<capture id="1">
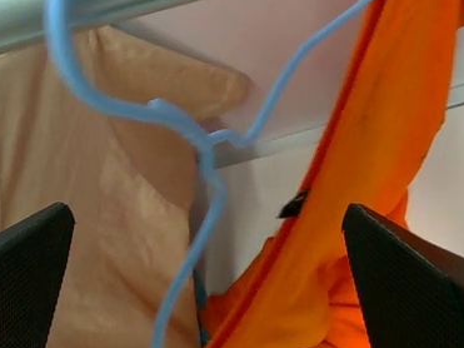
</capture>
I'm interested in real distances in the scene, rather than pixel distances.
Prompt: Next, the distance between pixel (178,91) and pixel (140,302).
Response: 18.4 centimetres

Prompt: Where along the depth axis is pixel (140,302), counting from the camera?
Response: 39.5 centimetres

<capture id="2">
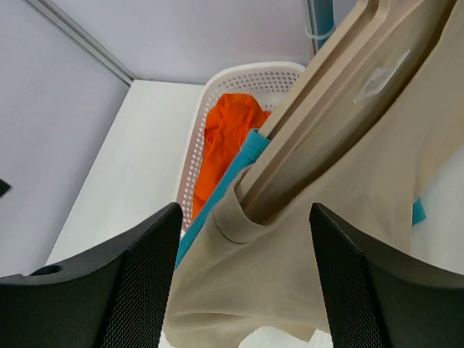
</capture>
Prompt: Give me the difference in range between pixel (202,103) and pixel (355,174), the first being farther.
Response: 41.3 centimetres

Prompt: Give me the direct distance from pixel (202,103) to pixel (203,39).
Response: 12.3 centimetres

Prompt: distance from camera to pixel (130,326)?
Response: 8.7 centimetres

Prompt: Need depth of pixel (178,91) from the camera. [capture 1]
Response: 43.9 centimetres

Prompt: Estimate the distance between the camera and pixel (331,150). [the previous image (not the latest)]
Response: 22.9 centimetres

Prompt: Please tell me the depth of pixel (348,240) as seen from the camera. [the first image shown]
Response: 14.9 centimetres

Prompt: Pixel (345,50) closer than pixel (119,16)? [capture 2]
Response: Yep

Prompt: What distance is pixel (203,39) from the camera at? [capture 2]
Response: 63.1 centimetres

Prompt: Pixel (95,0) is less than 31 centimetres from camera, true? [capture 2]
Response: Nope

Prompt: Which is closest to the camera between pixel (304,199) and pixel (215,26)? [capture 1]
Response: Pixel (304,199)

